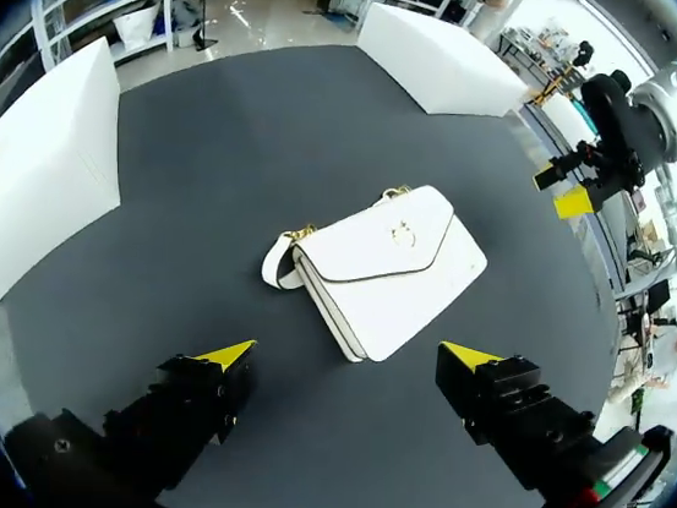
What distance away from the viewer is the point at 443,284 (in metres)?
0.264

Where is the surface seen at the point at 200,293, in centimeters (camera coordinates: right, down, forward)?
(-14.8, 4.1, 24.7)

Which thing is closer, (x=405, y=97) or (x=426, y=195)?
(x=426, y=195)

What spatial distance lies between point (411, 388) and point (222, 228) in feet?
0.959

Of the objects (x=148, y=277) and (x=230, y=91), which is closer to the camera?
(x=148, y=277)

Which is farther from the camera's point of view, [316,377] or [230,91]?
[230,91]

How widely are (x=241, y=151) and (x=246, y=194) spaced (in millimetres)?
74

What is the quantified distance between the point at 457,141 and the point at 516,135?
1.174 feet

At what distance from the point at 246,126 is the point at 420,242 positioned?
29.8cm

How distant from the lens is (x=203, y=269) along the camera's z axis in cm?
25.7

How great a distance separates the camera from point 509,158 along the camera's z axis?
52.7 centimetres

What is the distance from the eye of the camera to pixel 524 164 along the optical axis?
21.59 inches

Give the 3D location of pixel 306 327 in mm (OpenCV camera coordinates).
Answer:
(-34, 78, 267)

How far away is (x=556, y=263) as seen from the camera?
17.49 inches

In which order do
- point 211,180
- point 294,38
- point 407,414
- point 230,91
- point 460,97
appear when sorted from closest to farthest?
point 407,414 < point 211,180 < point 230,91 < point 460,97 < point 294,38

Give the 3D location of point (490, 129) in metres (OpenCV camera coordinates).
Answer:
(0.404, -0.339, 0.551)

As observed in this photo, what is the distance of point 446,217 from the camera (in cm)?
30.1

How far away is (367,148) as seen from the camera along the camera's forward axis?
15.06 inches

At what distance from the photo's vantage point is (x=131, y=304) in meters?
0.218

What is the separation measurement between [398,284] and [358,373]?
110 mm

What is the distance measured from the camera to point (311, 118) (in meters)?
0.378

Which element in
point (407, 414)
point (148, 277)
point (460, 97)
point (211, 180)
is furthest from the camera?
point (460, 97)

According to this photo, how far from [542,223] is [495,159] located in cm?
19.3
